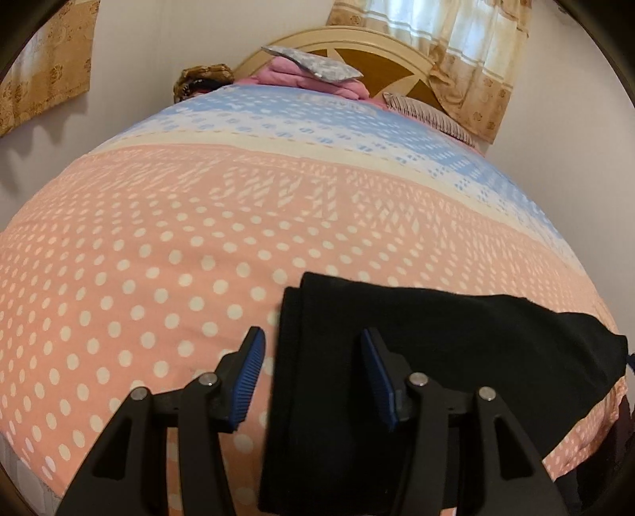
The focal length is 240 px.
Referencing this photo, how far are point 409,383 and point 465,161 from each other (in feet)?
2.915

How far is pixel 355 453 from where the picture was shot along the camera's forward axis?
8.7 centimetres

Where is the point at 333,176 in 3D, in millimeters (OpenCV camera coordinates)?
(28, -120, 289)

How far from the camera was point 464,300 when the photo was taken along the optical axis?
0.495ft

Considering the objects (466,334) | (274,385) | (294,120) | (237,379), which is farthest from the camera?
(294,120)

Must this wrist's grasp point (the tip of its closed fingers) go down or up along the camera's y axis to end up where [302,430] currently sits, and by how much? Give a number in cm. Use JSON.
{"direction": "down", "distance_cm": 3.5}

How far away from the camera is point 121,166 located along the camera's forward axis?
0.224 meters

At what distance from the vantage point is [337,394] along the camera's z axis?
10.6 centimetres

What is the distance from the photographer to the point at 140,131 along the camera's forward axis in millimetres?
324

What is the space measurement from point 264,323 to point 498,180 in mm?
1031

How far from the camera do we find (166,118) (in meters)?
0.387

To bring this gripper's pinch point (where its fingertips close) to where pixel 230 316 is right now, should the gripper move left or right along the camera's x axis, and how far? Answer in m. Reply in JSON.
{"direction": "left", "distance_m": 0.046}

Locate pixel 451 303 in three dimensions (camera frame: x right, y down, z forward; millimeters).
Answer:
(97, 21, 148)

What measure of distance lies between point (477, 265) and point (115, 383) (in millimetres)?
340

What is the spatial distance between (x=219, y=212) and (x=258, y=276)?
77mm

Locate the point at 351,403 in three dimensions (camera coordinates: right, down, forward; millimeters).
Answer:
(19, 62, 103)

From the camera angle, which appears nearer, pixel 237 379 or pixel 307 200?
pixel 237 379

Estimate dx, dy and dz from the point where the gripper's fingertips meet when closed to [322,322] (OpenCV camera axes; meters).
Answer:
(0.007, -0.008, 0.000)

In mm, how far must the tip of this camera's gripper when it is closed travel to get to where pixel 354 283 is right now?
43

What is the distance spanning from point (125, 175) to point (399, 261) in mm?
315

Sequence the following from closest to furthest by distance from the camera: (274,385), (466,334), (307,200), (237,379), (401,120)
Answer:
(237,379) → (274,385) → (466,334) → (307,200) → (401,120)

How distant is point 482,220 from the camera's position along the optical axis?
0.334m

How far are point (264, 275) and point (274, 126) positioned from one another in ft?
1.218

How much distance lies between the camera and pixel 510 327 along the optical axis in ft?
0.468

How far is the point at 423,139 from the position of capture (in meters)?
0.697

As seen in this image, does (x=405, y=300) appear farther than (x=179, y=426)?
Yes
